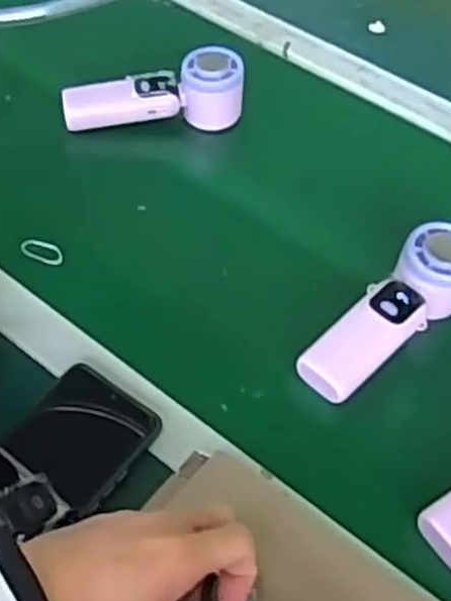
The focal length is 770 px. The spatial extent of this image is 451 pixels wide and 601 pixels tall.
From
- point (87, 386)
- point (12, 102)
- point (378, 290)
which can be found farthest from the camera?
point (12, 102)

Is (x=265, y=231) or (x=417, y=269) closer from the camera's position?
(x=417, y=269)

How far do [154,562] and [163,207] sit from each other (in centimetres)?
36.2

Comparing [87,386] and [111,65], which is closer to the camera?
[87,386]

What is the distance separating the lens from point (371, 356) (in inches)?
22.12

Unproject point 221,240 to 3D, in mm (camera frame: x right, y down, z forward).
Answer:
(-4, -49, 642)

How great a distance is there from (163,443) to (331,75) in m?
0.451

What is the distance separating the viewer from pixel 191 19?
832 millimetres

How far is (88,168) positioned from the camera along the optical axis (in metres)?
0.705

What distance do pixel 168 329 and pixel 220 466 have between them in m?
0.123

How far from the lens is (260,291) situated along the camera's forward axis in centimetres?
61.2

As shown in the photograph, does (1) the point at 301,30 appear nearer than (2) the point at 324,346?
No

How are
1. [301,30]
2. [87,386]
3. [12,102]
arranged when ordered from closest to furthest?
[87,386] → [12,102] → [301,30]

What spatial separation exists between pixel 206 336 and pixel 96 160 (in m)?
0.230

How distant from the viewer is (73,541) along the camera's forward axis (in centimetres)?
37.3

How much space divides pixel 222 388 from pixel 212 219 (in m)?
0.168

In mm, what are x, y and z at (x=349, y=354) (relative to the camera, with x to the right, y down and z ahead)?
(87, 38, 559)

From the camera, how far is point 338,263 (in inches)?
25.10

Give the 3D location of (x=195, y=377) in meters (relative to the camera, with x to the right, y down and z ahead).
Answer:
(-0.022, 0.055, 0.557)

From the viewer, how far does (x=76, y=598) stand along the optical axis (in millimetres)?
346

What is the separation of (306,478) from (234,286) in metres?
0.165

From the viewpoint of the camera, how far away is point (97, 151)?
71.6cm

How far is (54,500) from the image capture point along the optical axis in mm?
459
